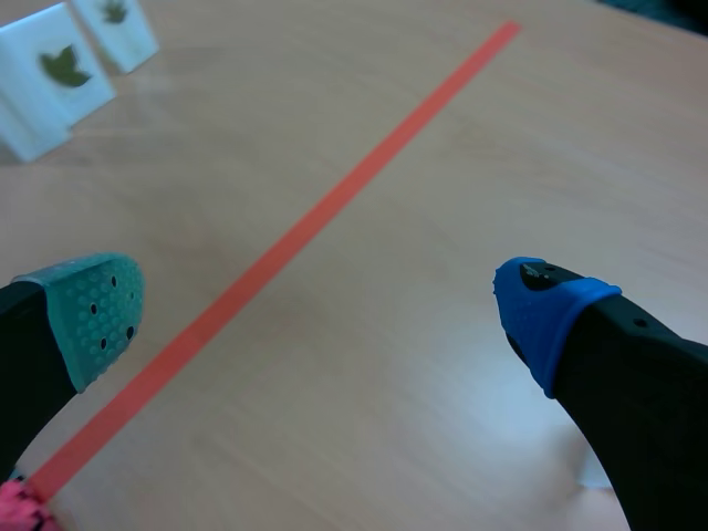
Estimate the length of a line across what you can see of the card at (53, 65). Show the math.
Actual size ≈ 6.2 cm
Edge pixels: (26, 82), (87, 46)
Size in the image = sqrt((87 - 26)^2 + (82 - 46)^2) = 71 px
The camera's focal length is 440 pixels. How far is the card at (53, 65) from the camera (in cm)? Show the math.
Depth = focal length * actual size / size in the image = 440 * 6.2 / 71 = 38.4 cm
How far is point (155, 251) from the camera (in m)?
0.35
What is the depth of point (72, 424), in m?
0.28
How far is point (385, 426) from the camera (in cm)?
27.6
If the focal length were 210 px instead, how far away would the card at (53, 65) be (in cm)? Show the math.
Depth = focal length * actual size / size in the image = 210 * 6.2 / 71 = 18.3 cm
